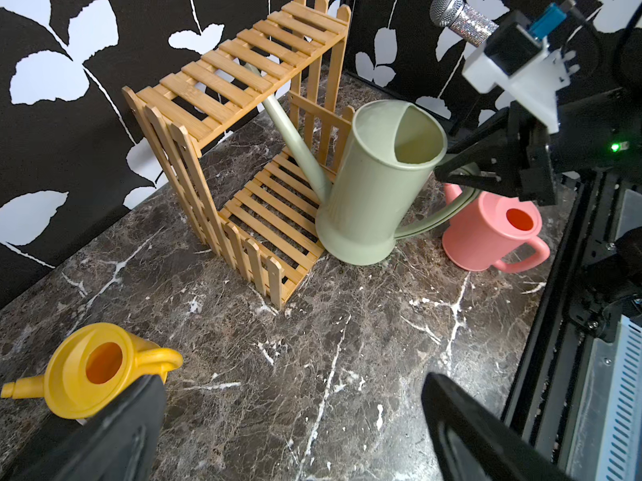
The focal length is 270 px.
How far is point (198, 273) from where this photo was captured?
1.537ft

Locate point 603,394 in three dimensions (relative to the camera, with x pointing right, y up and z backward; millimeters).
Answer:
(421, -217, -466)

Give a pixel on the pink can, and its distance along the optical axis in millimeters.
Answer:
(492,233), 450 millimeters

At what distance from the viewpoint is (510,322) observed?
1.649 feet

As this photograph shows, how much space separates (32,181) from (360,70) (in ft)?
2.824

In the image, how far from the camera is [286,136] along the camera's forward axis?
1.260 feet

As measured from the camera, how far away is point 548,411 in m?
0.446

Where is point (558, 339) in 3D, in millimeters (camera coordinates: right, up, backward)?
(395, -156, -508)

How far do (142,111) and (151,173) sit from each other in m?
0.303

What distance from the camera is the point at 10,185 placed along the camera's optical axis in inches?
13.17

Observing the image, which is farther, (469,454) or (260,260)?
(260,260)

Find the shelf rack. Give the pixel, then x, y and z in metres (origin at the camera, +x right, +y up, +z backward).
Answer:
(247, 74), at (-0.087, 0.181, -0.301)

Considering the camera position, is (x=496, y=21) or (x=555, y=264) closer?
(x=555, y=264)

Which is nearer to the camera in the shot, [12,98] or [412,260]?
[12,98]

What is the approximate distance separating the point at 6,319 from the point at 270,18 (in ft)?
2.003

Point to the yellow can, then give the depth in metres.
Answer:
[88, 370], 0.284 metres

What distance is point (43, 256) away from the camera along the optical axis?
420 millimetres

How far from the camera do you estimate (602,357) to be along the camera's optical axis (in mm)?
494

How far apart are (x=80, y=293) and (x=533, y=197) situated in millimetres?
640

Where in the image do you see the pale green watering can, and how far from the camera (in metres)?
(372, 187), 0.338 metres

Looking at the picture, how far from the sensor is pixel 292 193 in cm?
55.3
